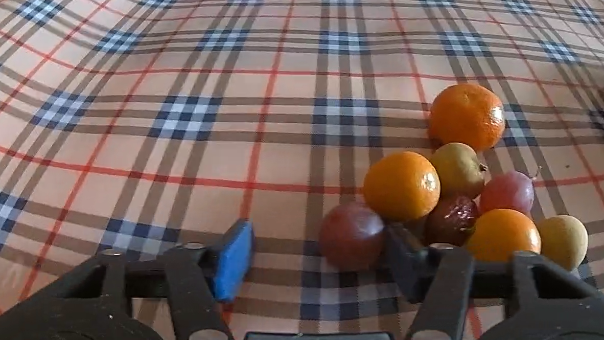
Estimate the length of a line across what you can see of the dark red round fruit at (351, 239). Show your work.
Actual size: about 2.8 cm
Edges: (351, 202), (351, 270)
Apparent size = 270 - 202 = 68 px
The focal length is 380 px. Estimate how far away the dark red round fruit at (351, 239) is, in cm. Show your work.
Depth = focal length * actual size / apparent size = 380 * 2.8 / 68 = 15.6 cm
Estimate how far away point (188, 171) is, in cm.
19.3
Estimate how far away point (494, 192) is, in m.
0.16
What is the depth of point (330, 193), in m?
0.19
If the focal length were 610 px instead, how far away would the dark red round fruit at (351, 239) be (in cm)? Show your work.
Depth = focal length * actual size / apparent size = 610 * 2.8 / 68 = 25.1 cm
